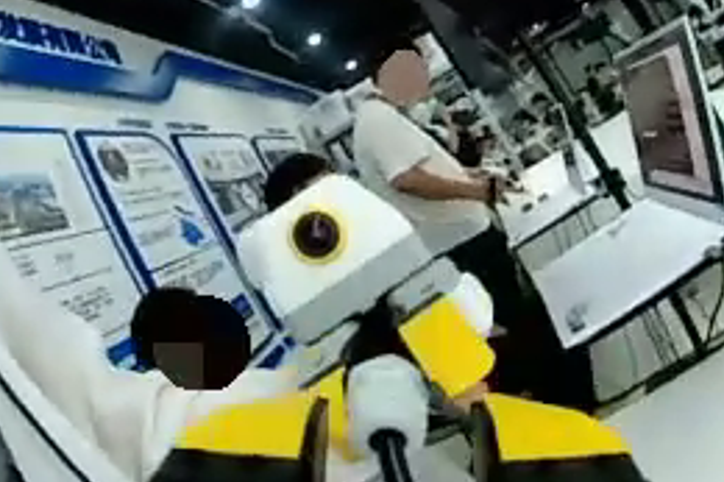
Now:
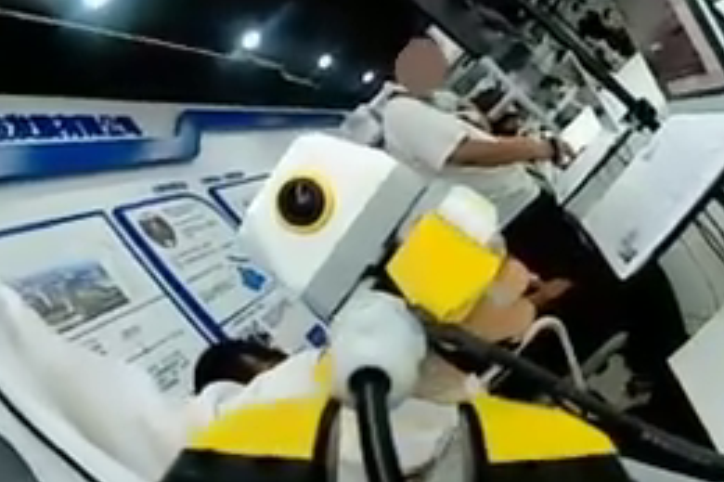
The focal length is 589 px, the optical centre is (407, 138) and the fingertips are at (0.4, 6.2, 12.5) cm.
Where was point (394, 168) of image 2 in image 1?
[404, 230]
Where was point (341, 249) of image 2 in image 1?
[340, 287]
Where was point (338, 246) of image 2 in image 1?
[338, 284]
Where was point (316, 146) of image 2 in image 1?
[338, 185]
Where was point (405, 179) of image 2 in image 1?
[414, 245]
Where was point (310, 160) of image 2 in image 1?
[331, 197]
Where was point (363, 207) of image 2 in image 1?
[372, 257]
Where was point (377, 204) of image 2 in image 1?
[386, 259]
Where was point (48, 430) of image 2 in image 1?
[12, 379]
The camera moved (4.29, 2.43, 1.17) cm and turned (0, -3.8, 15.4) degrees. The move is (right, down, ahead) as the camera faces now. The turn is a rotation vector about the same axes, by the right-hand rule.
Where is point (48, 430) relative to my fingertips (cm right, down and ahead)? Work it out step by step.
Same point in image 1: (12, 379)
Lens distortion: too large to triangulate
Depth ≈ 24.0 cm
Right of the camera ≈ -18.9 cm
Down from the camera ≈ 15.4 cm
Offset = (right, down, depth) − fingertips = (-18.9, 15.4, 24.0) − (0.4, 6.2, 12.5) = (-19.3, 9.2, 11.5) cm
Between the fingers? no
